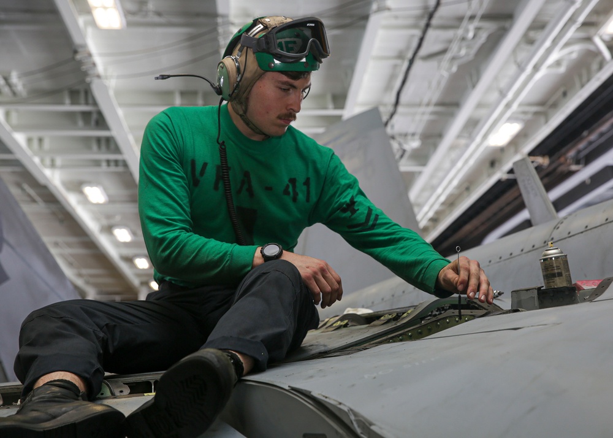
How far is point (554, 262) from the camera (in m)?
1.473
